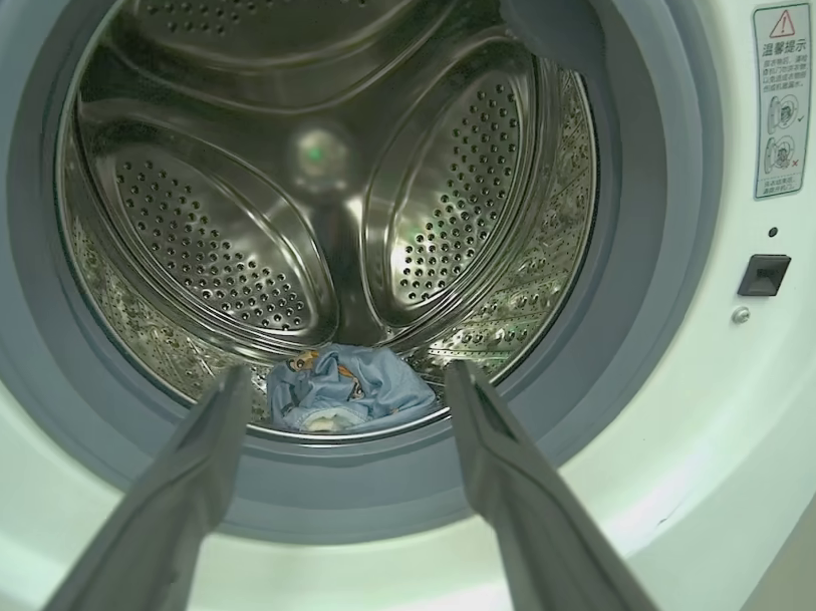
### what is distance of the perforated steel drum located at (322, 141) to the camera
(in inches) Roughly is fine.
19 inches.

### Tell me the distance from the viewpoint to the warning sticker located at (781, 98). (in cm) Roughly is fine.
19 centimeters.

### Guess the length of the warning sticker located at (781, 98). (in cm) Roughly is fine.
8 centimeters.

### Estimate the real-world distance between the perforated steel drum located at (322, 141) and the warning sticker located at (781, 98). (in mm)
358 millimeters.

